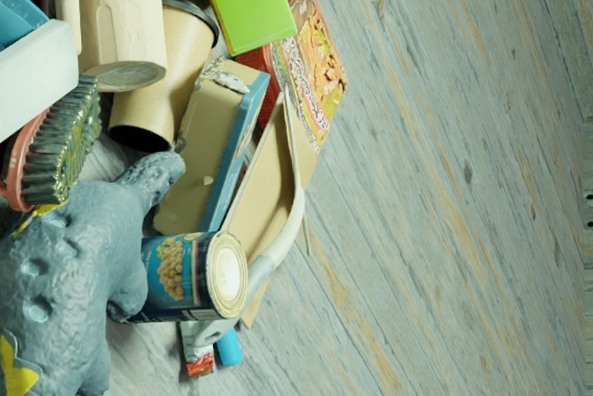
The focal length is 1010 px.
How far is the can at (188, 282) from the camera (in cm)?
87.5
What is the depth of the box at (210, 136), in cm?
94.0
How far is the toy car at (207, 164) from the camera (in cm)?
103.3
